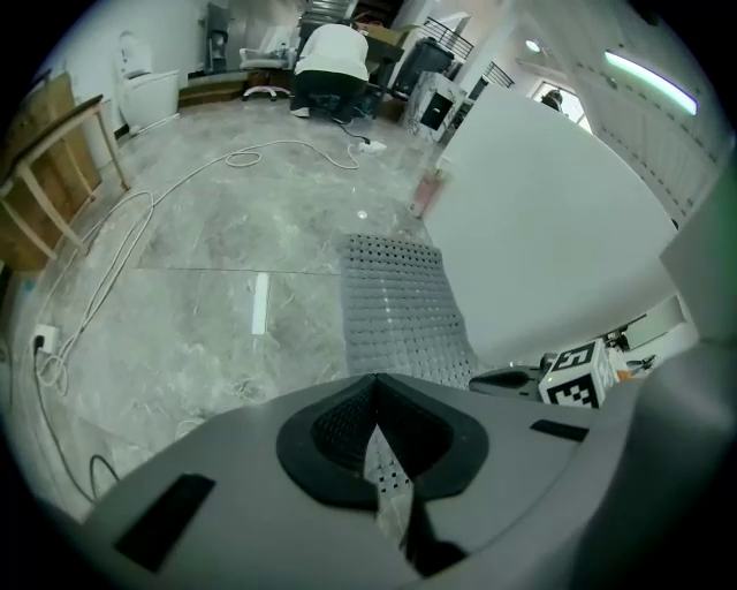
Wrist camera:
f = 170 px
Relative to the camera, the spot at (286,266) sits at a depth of 400mm.
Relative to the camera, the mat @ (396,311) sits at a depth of 442mm.
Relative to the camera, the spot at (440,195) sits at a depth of 598mm.
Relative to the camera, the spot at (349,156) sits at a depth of 794mm.
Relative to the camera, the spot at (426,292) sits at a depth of 513mm.
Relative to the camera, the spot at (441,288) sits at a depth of 545mm.
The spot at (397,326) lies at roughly 423mm from the camera.
